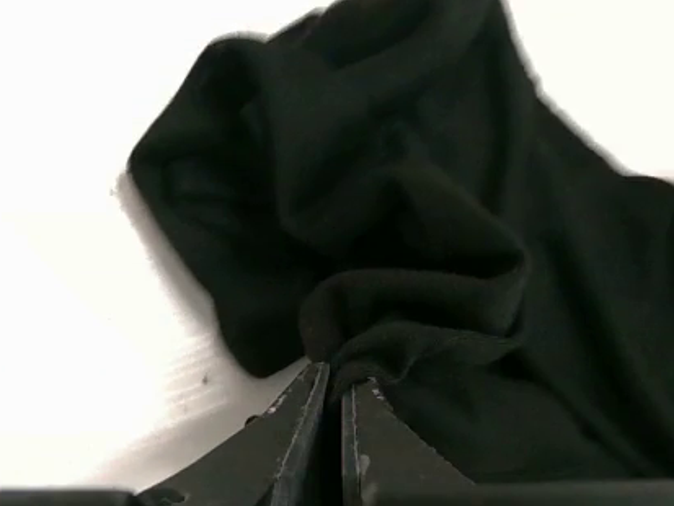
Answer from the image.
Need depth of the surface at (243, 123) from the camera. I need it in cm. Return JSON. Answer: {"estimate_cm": 18.8}
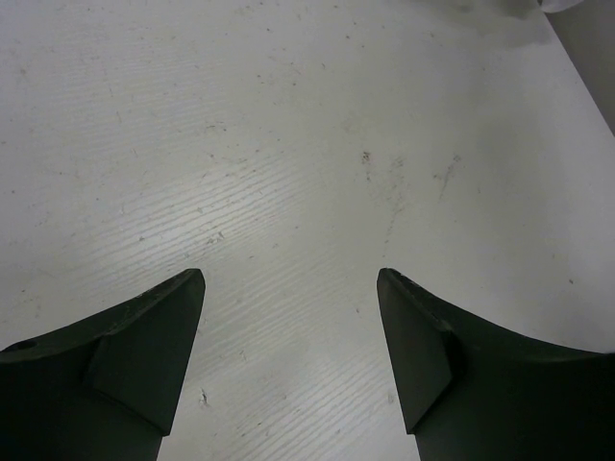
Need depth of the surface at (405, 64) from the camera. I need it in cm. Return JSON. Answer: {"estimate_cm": 33.3}
